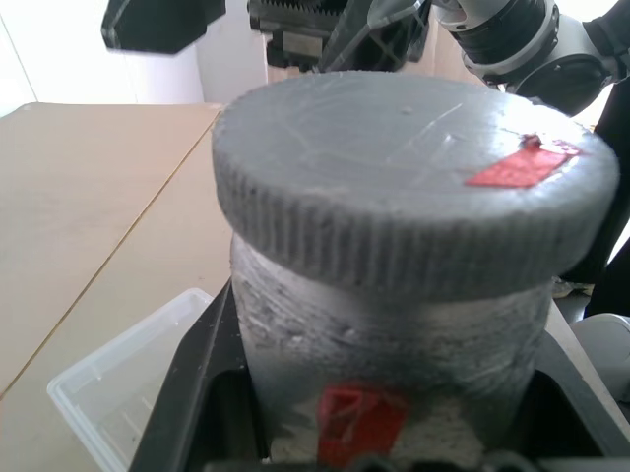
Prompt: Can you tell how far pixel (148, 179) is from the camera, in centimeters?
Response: 49.5cm or so.

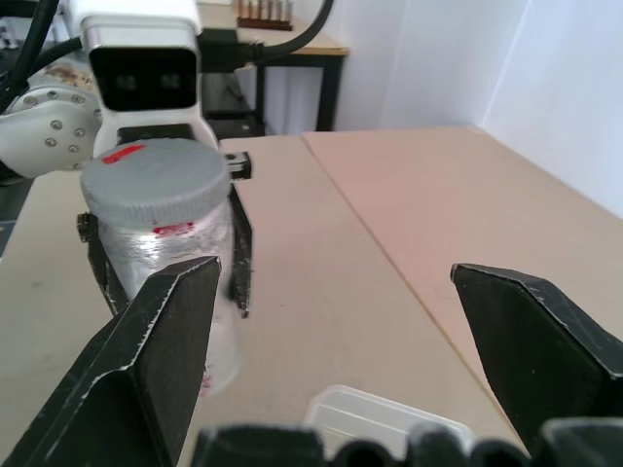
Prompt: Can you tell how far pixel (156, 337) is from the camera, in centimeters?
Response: 6.4cm or so.

